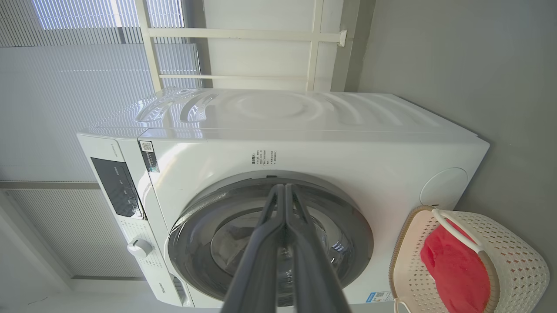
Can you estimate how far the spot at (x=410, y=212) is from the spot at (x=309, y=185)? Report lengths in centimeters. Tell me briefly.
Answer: Approximately 26.4 cm.
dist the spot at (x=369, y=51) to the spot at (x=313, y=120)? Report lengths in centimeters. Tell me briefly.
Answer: Somewhere around 66.7 cm.
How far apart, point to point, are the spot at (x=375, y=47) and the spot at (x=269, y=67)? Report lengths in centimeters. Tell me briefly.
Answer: It's about 46.2 cm.
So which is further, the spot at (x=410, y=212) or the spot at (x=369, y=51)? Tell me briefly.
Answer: Looks like the spot at (x=369, y=51).
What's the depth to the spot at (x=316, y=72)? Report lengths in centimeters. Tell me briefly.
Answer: I'd estimate 105.8 cm.
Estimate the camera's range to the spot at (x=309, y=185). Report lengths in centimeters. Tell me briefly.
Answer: 36.4 cm.
